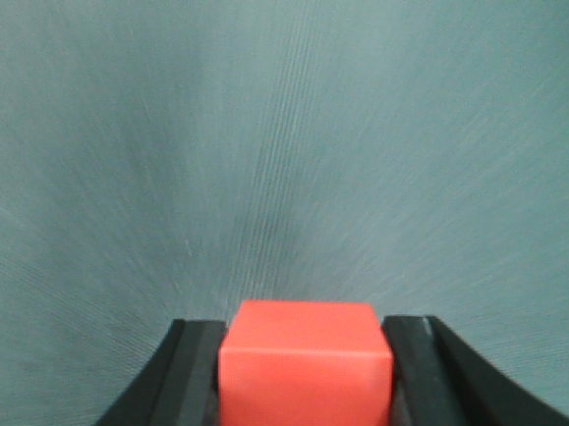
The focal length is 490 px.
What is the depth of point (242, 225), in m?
0.221
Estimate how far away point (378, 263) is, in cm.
23.1
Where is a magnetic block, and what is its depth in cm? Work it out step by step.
Position in the image: (306, 367)
Edge pixels: (219, 385), (391, 385)
Size in the image = 391 - 219 = 172 px
Physical size ~ 3.3 cm
Distance from the camera = focal length * physical size / size in the image = 490 * 3.3 / 172 = 9.4 cm
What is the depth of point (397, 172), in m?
0.240
